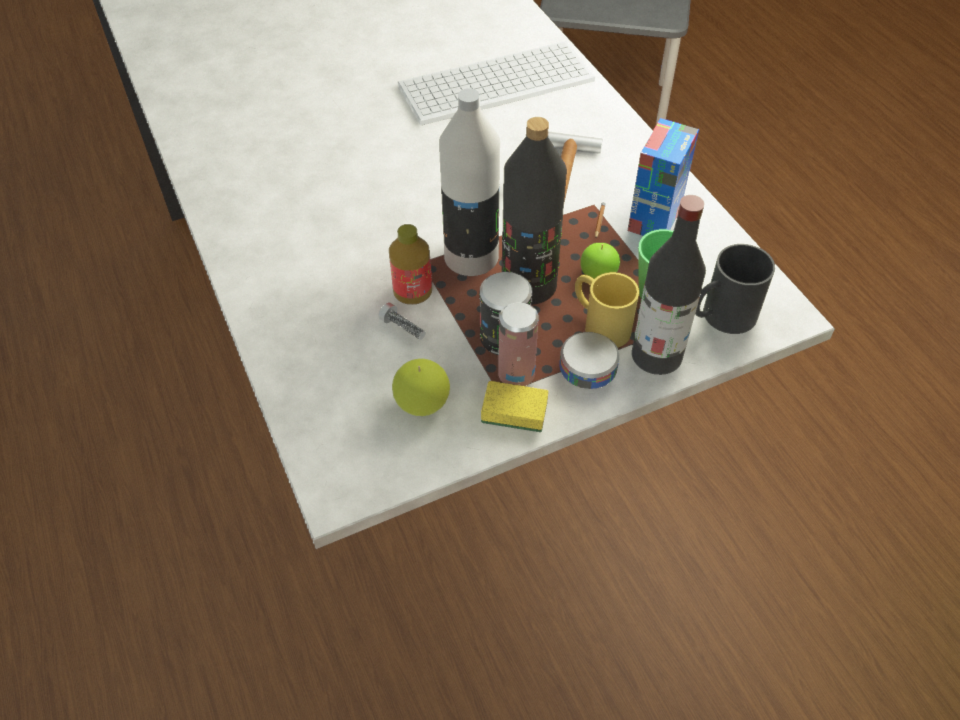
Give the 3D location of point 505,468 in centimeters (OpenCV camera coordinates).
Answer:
(3.5, 15.0, 129.0)

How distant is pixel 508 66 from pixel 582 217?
1.391ft

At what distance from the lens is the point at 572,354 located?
1.343 meters

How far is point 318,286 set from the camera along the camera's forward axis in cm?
147.8

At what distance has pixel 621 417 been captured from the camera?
1.329m

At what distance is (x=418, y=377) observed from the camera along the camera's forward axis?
1.273 m

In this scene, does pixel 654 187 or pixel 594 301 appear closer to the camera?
pixel 594 301

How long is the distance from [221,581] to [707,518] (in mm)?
1151

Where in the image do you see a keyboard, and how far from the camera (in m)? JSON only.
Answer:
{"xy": [496, 81], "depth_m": 1.780}

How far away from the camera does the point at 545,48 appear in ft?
6.056

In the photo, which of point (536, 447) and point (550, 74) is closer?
point (536, 447)

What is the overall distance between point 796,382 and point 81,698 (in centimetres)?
188.4

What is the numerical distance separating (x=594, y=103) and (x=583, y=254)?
0.447 m

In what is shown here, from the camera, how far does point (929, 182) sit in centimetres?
297.5

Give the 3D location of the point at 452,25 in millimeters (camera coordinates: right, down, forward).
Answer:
(-57, -691, 1927)

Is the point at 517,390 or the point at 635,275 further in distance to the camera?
the point at 635,275

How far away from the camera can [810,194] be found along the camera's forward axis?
294.3 cm

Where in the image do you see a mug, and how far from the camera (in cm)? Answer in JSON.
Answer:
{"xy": [733, 297], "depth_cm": 135.4}

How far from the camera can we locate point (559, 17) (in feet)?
9.002
